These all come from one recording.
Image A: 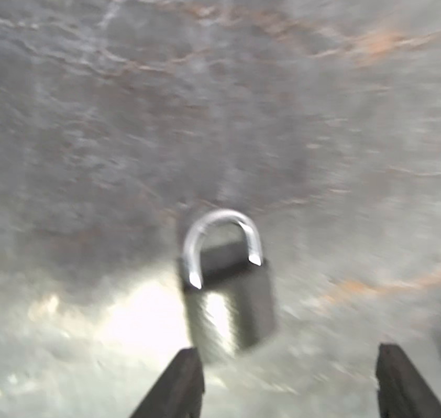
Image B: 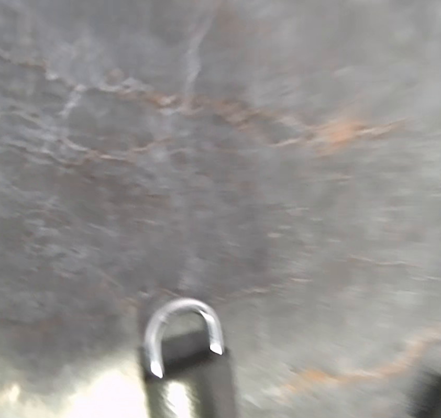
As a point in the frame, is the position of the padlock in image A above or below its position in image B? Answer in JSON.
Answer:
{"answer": "above"}
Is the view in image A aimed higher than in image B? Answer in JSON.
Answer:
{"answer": "no"}
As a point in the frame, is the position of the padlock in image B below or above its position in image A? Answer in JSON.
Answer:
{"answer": "below"}
